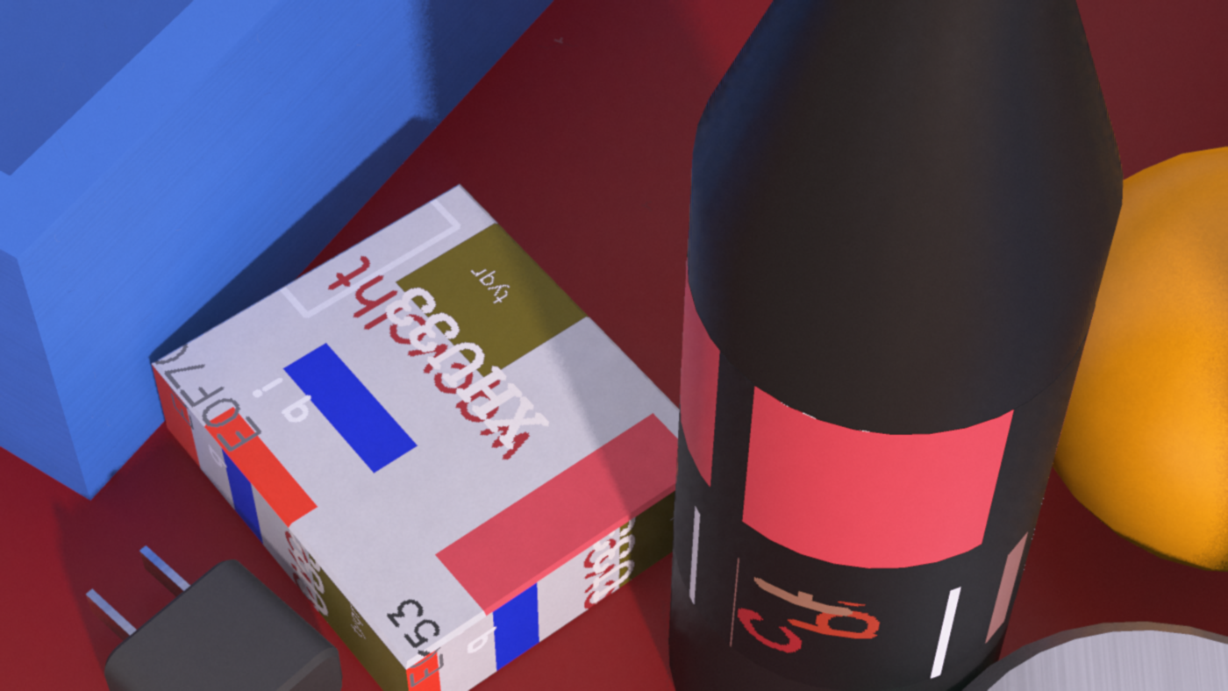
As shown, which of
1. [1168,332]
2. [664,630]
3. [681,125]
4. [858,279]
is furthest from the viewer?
[681,125]

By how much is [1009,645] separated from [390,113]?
0.166 metres

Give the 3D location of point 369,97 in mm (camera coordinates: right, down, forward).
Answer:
(-49, -50, 497)

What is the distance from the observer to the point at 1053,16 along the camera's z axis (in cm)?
30.8

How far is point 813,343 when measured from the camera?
333 millimetres

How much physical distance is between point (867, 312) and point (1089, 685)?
0.116 meters

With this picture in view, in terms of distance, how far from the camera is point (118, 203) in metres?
0.433

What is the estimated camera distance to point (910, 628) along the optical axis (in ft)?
1.280

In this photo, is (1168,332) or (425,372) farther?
(425,372)

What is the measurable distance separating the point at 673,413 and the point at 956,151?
0.511 ft

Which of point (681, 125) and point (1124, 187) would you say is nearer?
point (1124, 187)

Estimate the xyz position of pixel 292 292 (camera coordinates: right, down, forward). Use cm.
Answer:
(-6.2, -1.0, 47.5)

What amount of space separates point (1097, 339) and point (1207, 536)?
0.130 feet

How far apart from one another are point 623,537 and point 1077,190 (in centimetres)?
14.8

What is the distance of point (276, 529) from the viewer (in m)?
0.452

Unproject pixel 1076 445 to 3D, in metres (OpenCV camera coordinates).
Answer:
(0.082, 0.018, 0.435)

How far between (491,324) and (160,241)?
6.4cm

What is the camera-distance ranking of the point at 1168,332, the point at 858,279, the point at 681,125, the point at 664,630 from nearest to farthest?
the point at 858,279
the point at 1168,332
the point at 664,630
the point at 681,125

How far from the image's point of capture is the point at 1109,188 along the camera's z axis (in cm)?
33.4

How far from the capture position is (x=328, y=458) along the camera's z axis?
45.2 centimetres

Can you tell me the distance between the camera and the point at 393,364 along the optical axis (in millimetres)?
465

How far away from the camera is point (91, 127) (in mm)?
431
